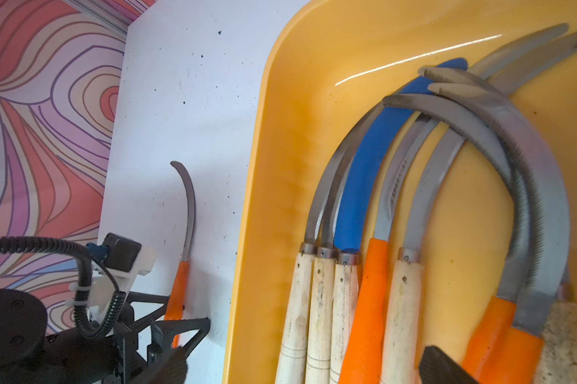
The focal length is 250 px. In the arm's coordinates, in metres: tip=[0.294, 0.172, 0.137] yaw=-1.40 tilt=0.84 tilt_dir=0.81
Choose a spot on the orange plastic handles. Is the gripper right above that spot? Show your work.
Orange plastic handles: pixel (362, 343)
Where the gripper would land: (386, 319)
Error right in the image ≈ -0.017 m
Error up in the image ≈ -0.017 m
Image right, in the arm's axes = (cos(yaw), sin(yaw)) = (cos(-1.40), sin(-1.40)) = (0.170, -0.985)
Image up, in the arm's axes = (-sin(yaw), cos(yaw)) = (0.985, 0.170)
Move = error right × image right + error up × image up = -0.017 × (0.170, -0.985) + (-0.017) × (0.985, 0.170) = (-0.020, 0.014) m
New position = tip + move = (0.294, 0.172) + (-0.020, 0.014) = (0.274, 0.186) m
Length of the move = √((-0.020)² + 0.014²) = 0.024 m
Lined up (within 0.02 m)? 0.024 ≥ 0.02, so no
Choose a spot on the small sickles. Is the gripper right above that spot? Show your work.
Small sickles: pixel (399, 306)
Where the gripper would land: (386, 319)
Error right in the image ≈ 0.011 m
Error up in the image ≈ 0.009 m
Image right, in the arm's axes = (cos(yaw), sin(yaw)) = (cos(-1.40), sin(-1.40)) = (0.170, -0.985)
Image up, in the arm's axes = (-sin(yaw), cos(yaw)) = (0.985, 0.170)
Move = error right × image right + error up × image up = 0.011 × (0.170, -0.985) + 0.009 × (0.985, 0.170) = (0.011, -0.009) m
New position = tip + move = (0.294, 0.172) + (0.011, -0.009) = (0.305, 0.163) m
Length of the move = √(0.011² + (-0.009)²) = 0.014 m
Lined up (within 0.02 m)? 0.014 < 0.02, so yes
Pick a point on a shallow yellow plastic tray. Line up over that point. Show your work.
Shallow yellow plastic tray: pixel (281, 159)
Where the gripper would land: (386, 319)
Error right in the image ≈ -0.081 m
Error up in the image ≈ 0.124 m
Image right, in the arm's axes = (cos(yaw), sin(yaw)) = (cos(-1.40), sin(-1.40)) = (0.170, -0.985)
Image up, in the arm's axes = (-sin(yaw), cos(yaw)) = (0.985, 0.170)
Move = error right × image right + error up × image up = -0.081 × (0.170, -0.985) + 0.124 × (0.985, 0.170) = (0.108, 0.101) m
New position = tip + move = (0.294, 0.172) + (0.108, 0.101) = (0.402, 0.273) m
Length of the move = √(0.108² + 0.101²) = 0.148 m
Already lined up (within 0.02 m)? 0.148 ≥ 0.02, so no
